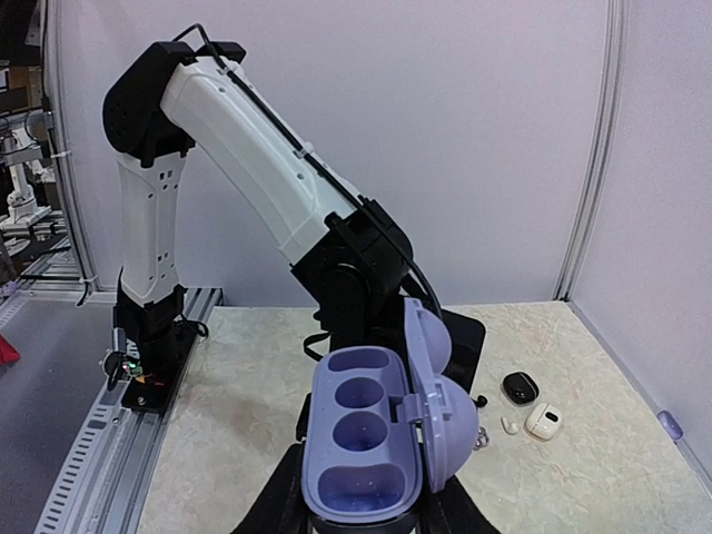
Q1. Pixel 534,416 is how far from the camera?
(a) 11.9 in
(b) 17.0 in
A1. (b) 17.0 in

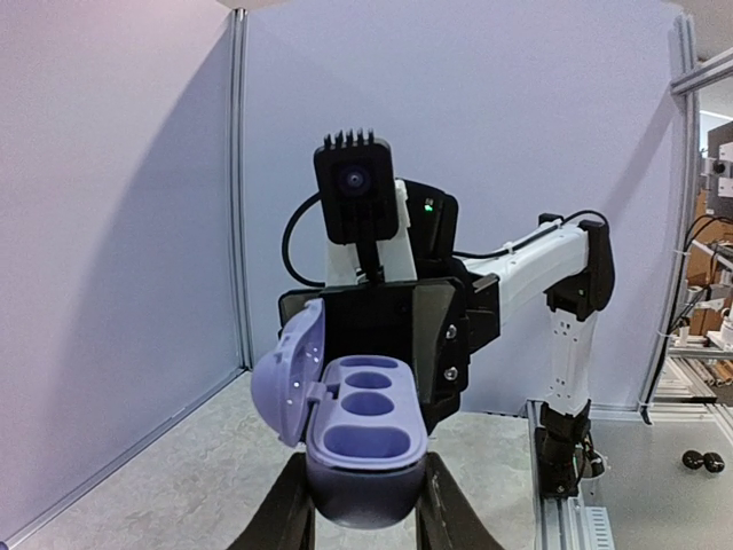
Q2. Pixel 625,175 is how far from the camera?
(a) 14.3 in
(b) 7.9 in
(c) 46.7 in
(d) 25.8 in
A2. (d) 25.8 in

